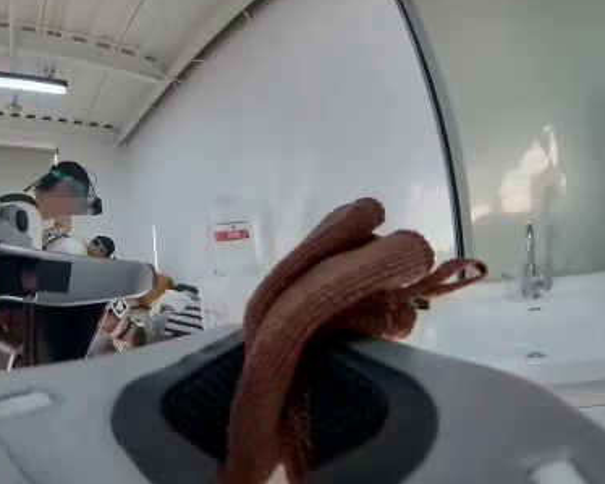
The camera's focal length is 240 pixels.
Is pixel [152, 224] more distant from the camera than 5.8 ft?
1) Yes 2) No
Answer: 1
Less than 8 ft from the camera: is that where pixel [321, 141] is?
1) Yes 2) No
Answer: 1
Straight-line distance, the cloth at pixel [322, 282] to pixel [298, 54]?
1) 1.6 ft 2) 0.9 ft 3) 2.9 ft 4) 5.4 ft
Answer: 4
Does pixel [298, 54] appear closer to the camera than the cloth at pixel [322, 282] in this picture?
1) Yes 2) No
Answer: 2
